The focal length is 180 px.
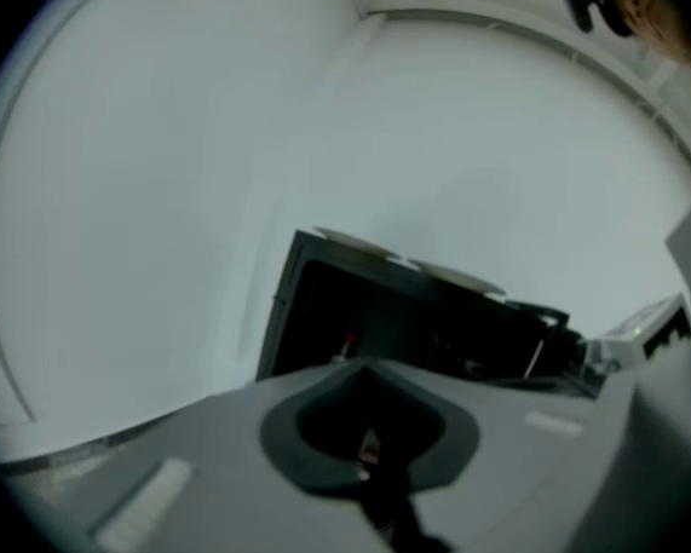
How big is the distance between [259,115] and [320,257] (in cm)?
73.0

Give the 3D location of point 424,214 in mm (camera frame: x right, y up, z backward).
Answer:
(244, 194, -521)

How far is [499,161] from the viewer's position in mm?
437

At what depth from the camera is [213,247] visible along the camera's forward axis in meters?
0.642

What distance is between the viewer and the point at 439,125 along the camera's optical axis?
49.5 cm

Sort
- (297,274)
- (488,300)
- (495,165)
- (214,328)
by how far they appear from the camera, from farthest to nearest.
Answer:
(214,328)
(495,165)
(297,274)
(488,300)

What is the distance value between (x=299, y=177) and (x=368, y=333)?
24.39 inches

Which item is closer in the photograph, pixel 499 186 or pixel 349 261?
pixel 349 261

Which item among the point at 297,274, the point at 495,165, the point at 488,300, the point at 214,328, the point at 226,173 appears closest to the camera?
the point at 488,300

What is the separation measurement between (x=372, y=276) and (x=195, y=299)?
2.465ft

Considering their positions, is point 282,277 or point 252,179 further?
point 252,179

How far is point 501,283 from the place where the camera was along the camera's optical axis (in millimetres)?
450

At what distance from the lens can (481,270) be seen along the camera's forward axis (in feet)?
1.542

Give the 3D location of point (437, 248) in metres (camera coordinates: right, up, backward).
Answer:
(0.279, 0.085, -0.511)

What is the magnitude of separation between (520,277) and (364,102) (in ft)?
2.913

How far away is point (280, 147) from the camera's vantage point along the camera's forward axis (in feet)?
2.206

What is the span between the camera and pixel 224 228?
0.655 metres

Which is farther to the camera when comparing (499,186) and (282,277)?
(499,186)

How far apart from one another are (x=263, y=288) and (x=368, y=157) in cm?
62.8

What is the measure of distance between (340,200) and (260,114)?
0.492m

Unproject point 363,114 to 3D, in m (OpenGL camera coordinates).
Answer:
(0.060, 0.646, -0.577)

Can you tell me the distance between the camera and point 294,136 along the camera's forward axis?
65.8 cm

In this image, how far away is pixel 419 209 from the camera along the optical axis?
52.6 cm
